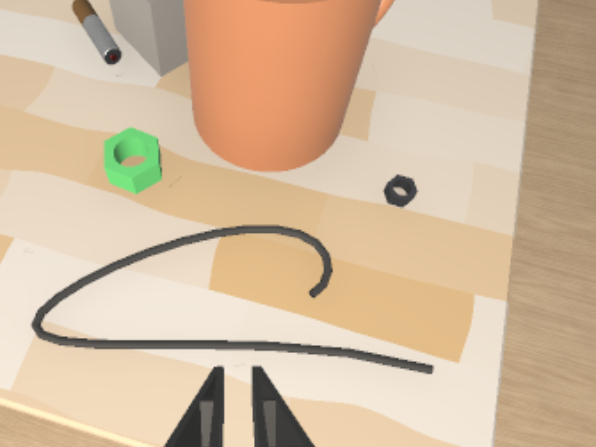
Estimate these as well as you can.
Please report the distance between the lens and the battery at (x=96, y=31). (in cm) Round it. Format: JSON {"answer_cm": 27}
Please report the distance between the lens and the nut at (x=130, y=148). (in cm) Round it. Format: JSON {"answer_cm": 25}
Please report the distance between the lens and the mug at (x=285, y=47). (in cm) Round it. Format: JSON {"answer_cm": 19}
